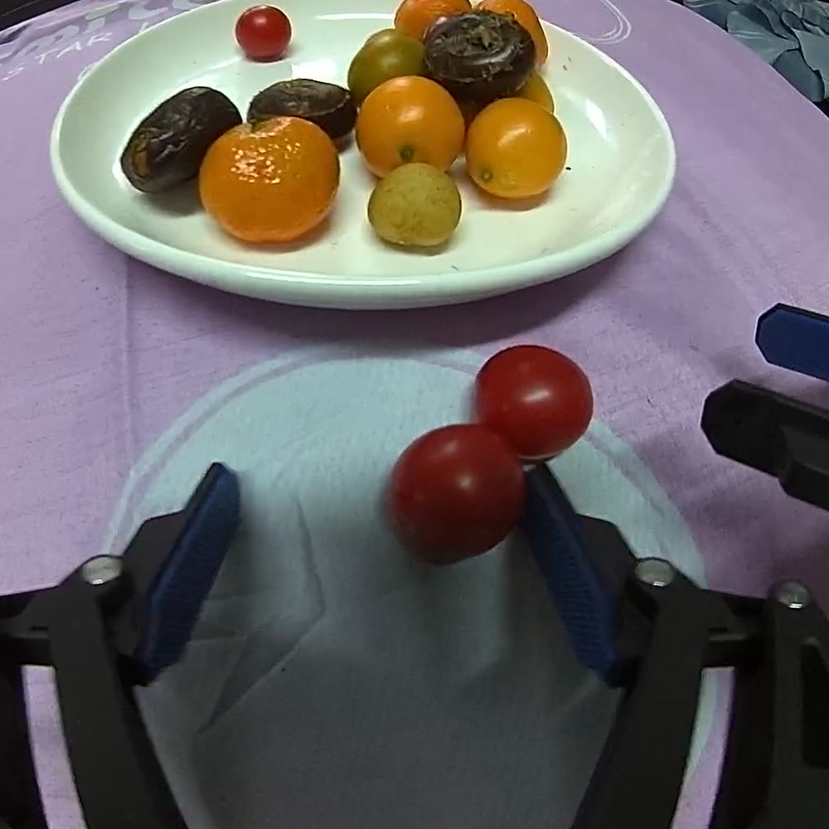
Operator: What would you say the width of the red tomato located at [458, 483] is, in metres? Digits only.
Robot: 0.030
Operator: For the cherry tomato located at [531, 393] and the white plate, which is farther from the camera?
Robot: white plate
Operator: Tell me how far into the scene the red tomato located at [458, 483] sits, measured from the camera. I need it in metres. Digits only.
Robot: 0.099
